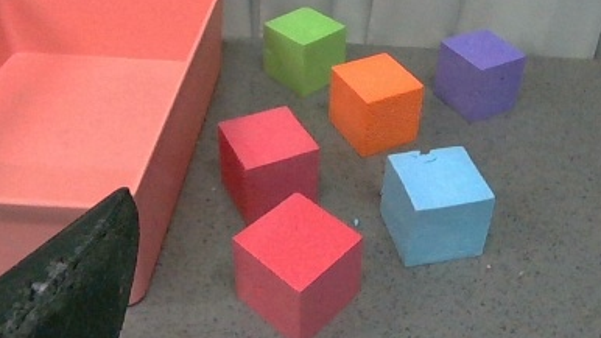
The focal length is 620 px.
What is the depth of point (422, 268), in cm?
44.8
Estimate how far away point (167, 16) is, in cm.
63.6
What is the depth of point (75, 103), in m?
0.591
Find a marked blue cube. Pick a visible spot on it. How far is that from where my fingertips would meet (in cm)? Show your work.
Where the fingertips would meet: at (398, 212), depth ~ 10.2 cm
Marked blue cube: at (438, 203), depth ~ 42.0 cm
Ahead = object depth - fingertip depth = 42.0 - 10.2 = 31.8 cm
Right of the fingertips ~ 5.9 cm
Down from the fingertips ~ 5.2 cm
Straight-line distance = sqrt(ahead**2 + right**2 + down**2) = sqrt(31.8**2 + 5.9**2 + 5.2**2) = 32.8 cm
